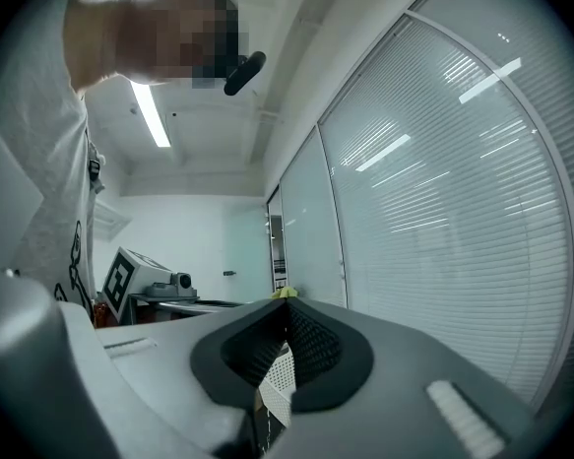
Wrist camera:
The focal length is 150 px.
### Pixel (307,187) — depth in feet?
roughly 4.7 feet

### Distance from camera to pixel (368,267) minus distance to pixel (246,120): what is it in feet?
roughly -4.9 feet

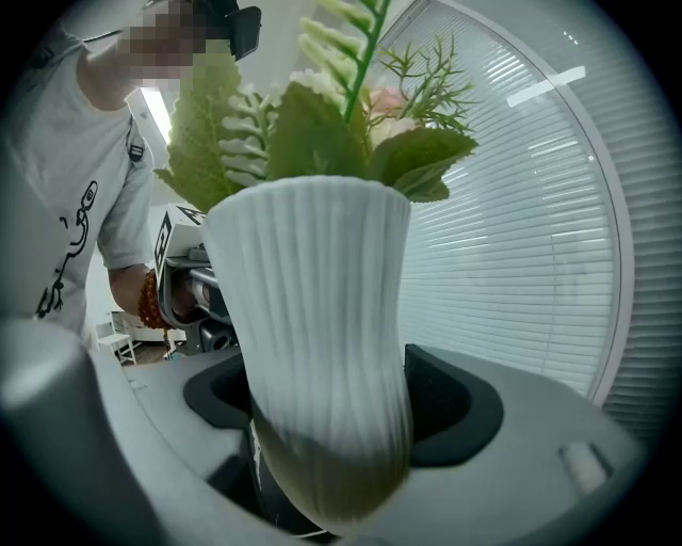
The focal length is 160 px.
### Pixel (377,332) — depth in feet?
roughly 0.2 feet

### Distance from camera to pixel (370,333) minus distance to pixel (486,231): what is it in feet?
roughly -0.9 feet

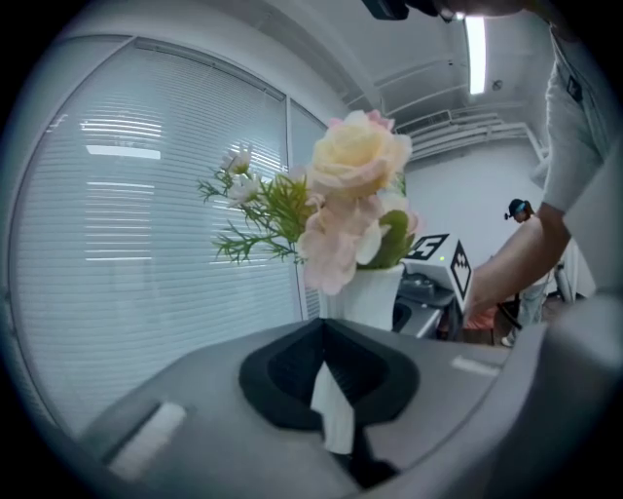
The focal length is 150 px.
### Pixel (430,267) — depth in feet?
roughly 0.4 feet

